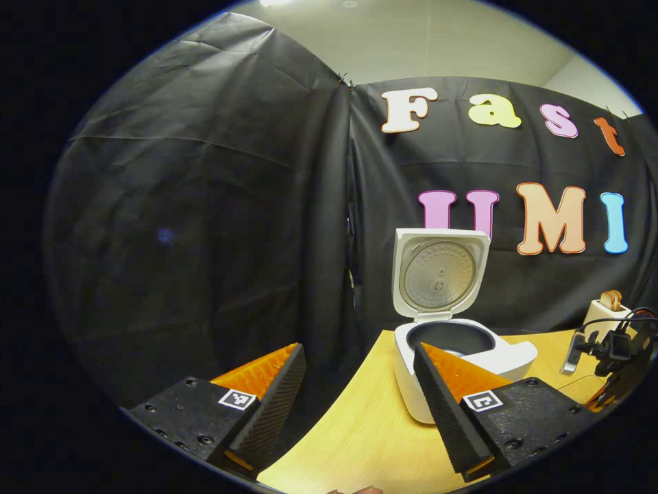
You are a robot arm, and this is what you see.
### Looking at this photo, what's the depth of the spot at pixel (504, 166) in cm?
58.0cm.

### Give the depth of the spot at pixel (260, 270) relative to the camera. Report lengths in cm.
The camera is 51.4cm from the spot at pixel (260, 270).

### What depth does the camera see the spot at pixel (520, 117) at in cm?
48.2cm or so.

